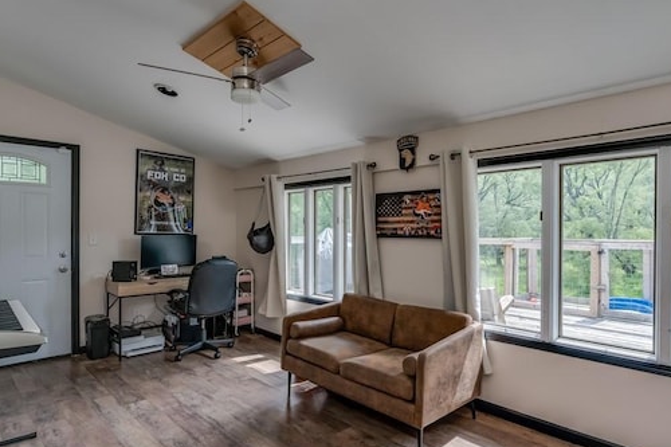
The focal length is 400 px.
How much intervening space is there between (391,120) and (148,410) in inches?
115

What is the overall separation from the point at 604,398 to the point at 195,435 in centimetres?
261

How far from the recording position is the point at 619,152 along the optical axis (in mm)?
2356

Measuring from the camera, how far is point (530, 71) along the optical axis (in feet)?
7.57

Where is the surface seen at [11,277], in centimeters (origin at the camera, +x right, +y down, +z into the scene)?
(-312, 53, 411)

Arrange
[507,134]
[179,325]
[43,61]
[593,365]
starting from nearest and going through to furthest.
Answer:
[593,365], [507,134], [43,61], [179,325]

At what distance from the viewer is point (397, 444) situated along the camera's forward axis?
2467mm

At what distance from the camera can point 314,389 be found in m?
3.39

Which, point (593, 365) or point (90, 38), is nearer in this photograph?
point (593, 365)

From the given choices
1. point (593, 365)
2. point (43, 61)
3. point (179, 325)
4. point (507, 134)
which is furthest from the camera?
point (179, 325)

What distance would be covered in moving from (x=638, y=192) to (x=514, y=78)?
1036 millimetres

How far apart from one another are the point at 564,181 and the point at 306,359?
2294mm

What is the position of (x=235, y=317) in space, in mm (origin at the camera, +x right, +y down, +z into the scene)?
(-1226, 1174, 5044)

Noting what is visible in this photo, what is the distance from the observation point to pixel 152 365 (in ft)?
13.3

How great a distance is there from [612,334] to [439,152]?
177 cm

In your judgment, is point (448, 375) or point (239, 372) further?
point (239, 372)

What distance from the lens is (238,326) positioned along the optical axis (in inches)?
207

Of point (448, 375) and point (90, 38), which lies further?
point (90, 38)

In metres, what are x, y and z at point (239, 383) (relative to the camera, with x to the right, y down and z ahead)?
(-0.83, 1.41, 3.55)

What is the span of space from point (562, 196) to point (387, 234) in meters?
1.49

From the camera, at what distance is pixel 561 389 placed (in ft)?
8.18

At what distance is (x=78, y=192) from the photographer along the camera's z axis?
450 cm

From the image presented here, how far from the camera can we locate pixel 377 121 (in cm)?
335
